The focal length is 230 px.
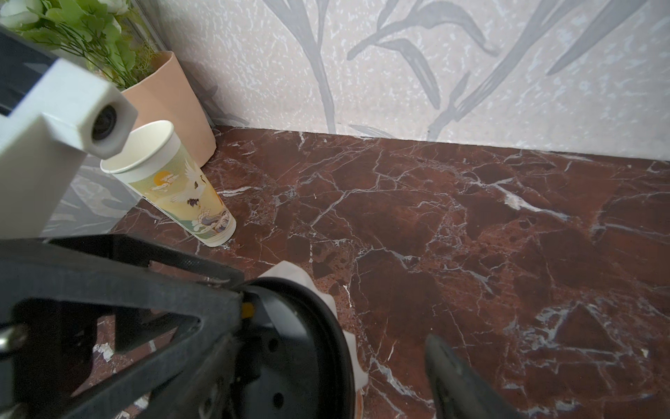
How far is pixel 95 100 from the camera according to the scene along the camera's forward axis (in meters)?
0.103

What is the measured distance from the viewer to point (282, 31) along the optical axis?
1.355ft

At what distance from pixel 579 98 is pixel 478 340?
329 millimetres

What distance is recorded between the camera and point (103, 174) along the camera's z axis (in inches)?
20.15

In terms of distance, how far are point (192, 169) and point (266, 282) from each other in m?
0.258

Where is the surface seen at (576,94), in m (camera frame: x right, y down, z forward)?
(0.330, -0.144, 0.311)

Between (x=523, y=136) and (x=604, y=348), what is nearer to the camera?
(x=604, y=348)

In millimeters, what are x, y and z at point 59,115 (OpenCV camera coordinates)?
(-109, -37, 96)

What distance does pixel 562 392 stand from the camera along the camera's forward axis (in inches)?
7.77

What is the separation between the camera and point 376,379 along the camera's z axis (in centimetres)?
23.2

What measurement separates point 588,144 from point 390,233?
0.308 m

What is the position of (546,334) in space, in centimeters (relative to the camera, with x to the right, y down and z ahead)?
(20.8, 10.9, 22.2)

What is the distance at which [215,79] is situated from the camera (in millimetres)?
554

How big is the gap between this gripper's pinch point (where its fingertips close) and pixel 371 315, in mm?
190

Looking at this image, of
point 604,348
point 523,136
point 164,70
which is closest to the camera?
point 604,348

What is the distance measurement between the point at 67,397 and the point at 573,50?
0.500 m

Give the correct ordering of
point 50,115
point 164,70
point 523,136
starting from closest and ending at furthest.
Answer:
point 50,115, point 523,136, point 164,70

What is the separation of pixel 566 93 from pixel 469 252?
0.247 meters

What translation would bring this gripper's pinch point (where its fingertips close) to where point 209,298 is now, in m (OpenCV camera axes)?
(-0.048, -0.018, -0.001)

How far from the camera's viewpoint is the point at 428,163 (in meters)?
0.383

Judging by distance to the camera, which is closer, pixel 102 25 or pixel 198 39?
pixel 102 25

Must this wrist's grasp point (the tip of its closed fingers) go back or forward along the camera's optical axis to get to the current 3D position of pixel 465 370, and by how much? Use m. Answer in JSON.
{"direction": "back", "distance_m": 0.023}

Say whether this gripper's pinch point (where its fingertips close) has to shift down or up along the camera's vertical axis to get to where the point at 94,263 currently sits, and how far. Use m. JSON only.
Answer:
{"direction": "up", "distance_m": 0.034}

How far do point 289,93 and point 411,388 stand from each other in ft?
1.650

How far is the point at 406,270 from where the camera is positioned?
0.289m

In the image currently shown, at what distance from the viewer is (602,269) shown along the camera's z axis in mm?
242

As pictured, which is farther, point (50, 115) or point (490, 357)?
point (490, 357)
